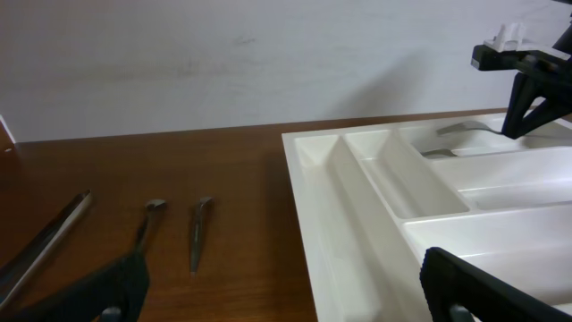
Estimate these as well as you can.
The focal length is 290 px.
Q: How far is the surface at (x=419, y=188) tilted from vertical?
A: 12°
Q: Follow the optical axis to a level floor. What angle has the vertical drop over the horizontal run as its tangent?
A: 31°
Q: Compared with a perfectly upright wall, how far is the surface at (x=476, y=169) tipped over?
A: 12°
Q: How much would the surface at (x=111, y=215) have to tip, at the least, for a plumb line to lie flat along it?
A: 90°
